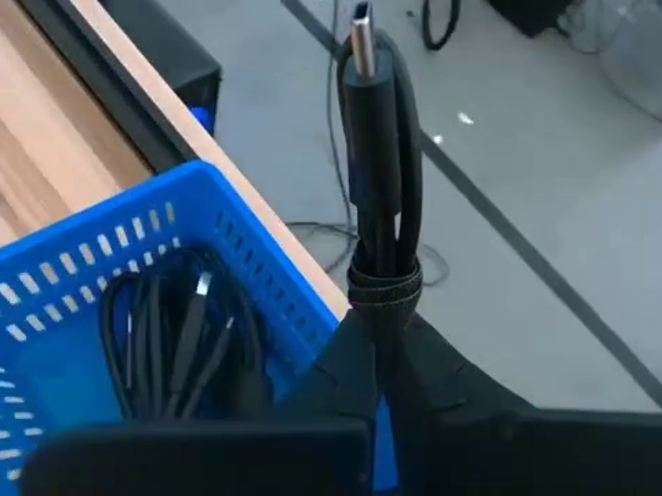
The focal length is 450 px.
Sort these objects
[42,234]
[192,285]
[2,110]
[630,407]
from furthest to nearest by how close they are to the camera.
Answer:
[630,407] > [2,110] > [192,285] > [42,234]

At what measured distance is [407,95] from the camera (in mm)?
75

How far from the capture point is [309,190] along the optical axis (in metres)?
1.285

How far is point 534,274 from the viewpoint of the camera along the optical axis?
1329mm

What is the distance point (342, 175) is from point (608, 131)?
1142 millimetres

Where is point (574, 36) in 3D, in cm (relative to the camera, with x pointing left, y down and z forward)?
(-104.5, -90.8, 190.1)

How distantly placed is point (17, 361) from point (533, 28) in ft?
6.879

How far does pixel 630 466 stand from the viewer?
0.035 metres

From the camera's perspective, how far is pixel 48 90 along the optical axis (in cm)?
23.6

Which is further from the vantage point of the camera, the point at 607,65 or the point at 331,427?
the point at 607,65

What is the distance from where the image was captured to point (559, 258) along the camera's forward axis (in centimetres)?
138.0

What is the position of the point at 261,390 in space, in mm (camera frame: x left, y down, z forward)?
(26, 52, 164)

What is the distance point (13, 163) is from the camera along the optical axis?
21.5cm

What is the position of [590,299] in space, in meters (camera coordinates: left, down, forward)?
(-0.789, 0.157, 1.345)

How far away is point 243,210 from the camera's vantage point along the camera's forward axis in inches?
6.73

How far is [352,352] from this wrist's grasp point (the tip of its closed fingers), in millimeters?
31

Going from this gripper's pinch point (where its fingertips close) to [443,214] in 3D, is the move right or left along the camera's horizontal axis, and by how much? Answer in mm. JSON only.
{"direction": "right", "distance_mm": 326}

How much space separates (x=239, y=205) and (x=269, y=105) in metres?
1.289

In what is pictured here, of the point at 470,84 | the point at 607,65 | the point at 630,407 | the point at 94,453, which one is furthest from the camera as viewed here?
the point at 607,65

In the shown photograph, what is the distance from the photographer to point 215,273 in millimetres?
186

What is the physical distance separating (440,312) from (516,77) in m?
1.059

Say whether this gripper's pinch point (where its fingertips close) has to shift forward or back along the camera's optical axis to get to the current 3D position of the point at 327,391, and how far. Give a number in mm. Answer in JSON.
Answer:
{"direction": "back", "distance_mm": 45}

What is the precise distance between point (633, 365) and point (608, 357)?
8.7 centimetres

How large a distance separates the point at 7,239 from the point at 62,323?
0.171ft

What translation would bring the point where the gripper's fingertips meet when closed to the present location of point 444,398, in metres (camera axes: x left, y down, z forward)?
(-0.005, 0.003, -0.046)

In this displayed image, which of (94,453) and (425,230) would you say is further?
(425,230)

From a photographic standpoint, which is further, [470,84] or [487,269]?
[470,84]
